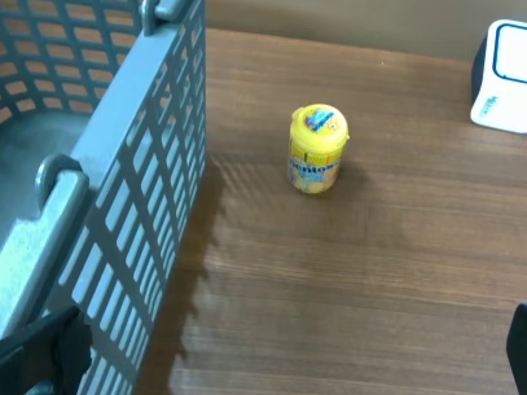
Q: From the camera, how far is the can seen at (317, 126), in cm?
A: 40.6 cm.
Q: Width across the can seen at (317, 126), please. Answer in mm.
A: 53 mm.
